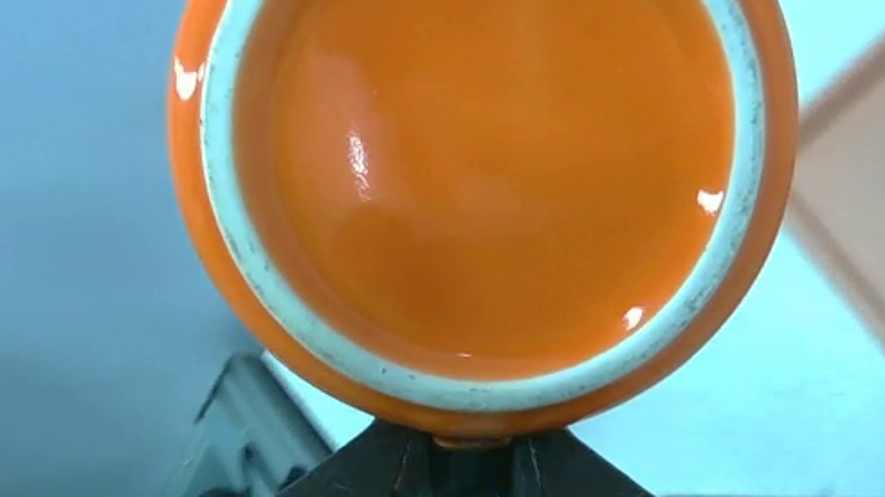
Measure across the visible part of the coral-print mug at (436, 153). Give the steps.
Actual size ~ 8.5 cm
Endpoints: (172, 153), (793, 153)
Size in pixels = 793 - 172 = 621 px
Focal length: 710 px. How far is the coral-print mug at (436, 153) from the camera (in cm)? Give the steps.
Depth = focal length * actual size / size in pixels = 710 * 8.5 / 621 = 9.7 cm
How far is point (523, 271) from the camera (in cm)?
9.9
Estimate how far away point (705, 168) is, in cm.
9.6
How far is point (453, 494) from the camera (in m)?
0.112
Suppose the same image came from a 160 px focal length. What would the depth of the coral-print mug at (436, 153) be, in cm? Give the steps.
Depth = focal length * actual size / size in pixels = 160 * 8.5 / 621 = 2.2 cm
